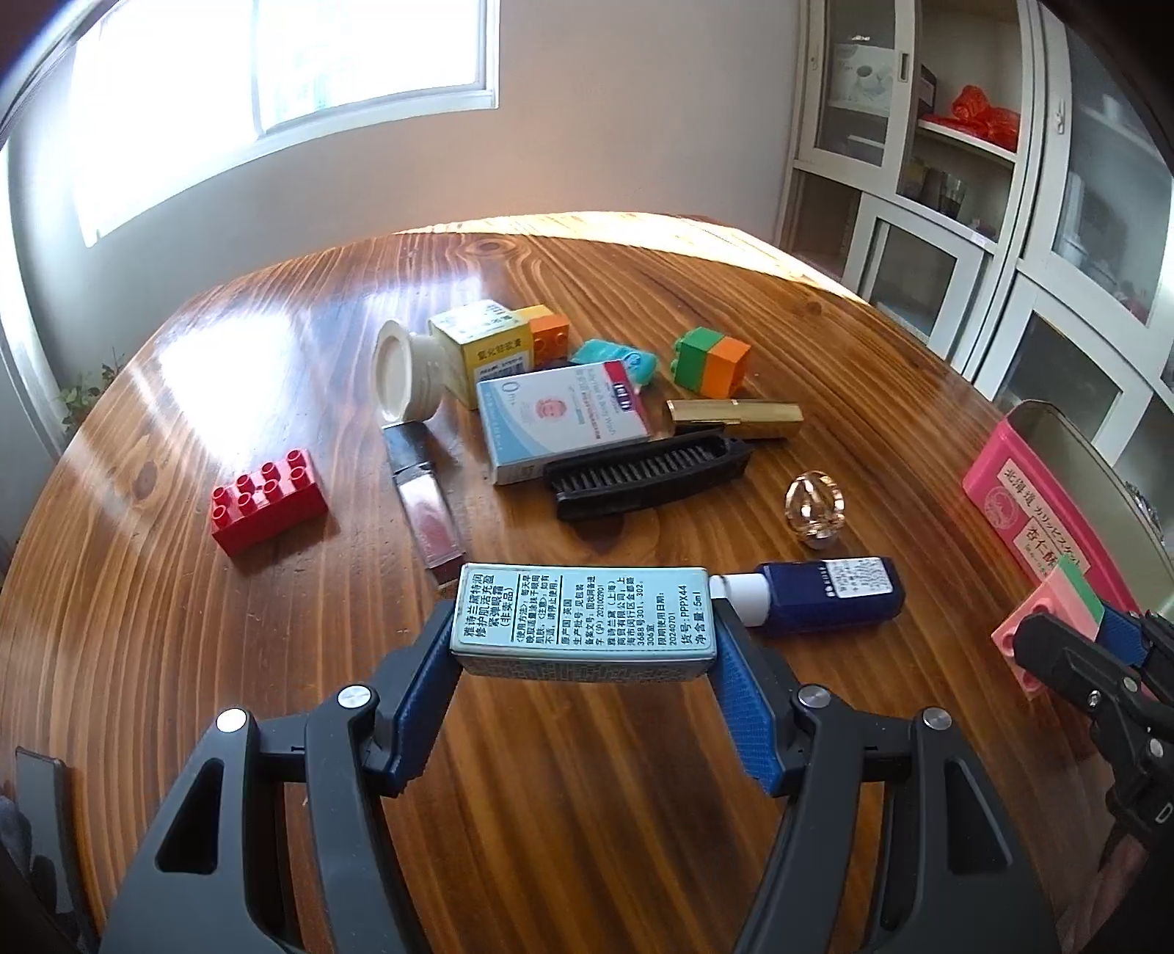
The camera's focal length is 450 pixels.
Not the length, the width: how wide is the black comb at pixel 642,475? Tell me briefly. 3.1 centimeters, roughly.
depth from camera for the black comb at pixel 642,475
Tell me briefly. 20.8 centimeters or so.
